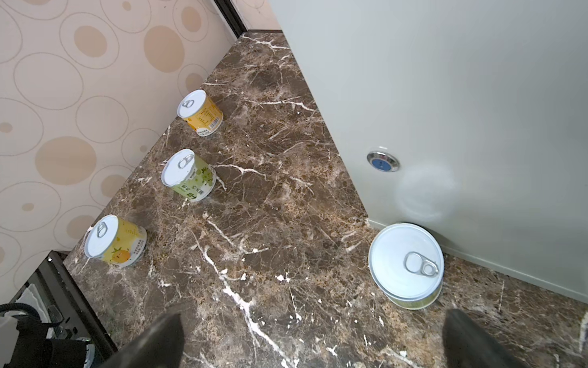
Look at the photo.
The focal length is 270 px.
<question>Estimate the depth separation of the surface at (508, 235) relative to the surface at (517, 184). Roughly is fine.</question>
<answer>Just about 6 cm.</answer>
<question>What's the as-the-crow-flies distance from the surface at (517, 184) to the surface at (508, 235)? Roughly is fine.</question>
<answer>Roughly 8 cm.</answer>
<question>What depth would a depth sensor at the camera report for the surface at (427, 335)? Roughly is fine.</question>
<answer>29 cm from the camera.</answer>
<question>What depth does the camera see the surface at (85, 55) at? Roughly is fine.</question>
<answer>The surface at (85, 55) sits about 60 cm away.</answer>
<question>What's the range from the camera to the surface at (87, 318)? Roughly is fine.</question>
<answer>The depth is 52 cm.</answer>
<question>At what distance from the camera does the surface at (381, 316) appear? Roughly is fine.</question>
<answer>The surface at (381, 316) sits about 32 cm away.</answer>
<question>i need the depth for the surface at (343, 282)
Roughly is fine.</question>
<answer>About 36 cm.</answer>
